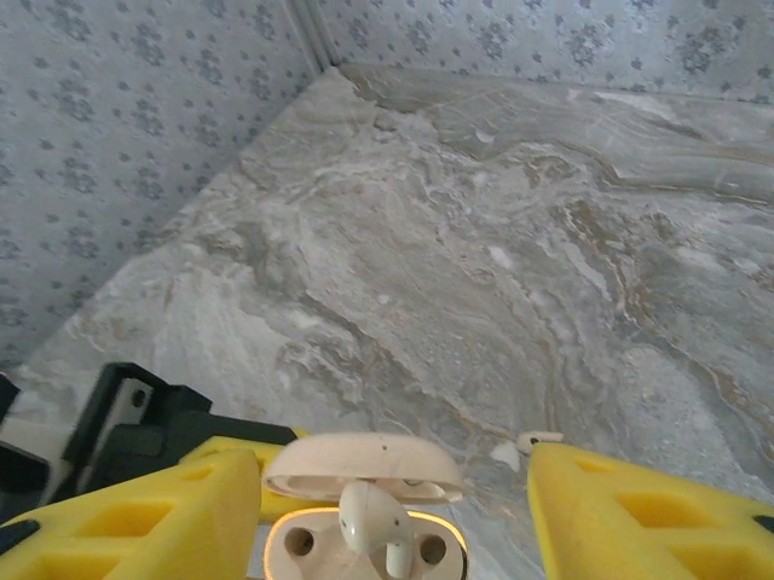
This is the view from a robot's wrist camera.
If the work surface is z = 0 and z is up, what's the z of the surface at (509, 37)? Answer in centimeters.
3.9 centimeters
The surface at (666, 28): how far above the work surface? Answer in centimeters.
5.5 centimeters
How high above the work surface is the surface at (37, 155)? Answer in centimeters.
13.9 centimeters
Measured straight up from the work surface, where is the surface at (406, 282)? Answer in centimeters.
0.0 centimeters
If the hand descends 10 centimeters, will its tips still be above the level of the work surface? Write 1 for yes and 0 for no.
1
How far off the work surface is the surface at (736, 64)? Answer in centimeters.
2.2 centimeters
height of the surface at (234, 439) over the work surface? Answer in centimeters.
21.7 centimeters
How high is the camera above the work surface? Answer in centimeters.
34.2 centimeters
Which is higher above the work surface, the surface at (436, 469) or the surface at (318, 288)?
The surface at (436, 469)
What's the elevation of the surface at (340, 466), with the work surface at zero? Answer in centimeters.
23.2 centimeters
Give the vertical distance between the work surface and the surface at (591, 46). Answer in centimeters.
3.2 centimeters
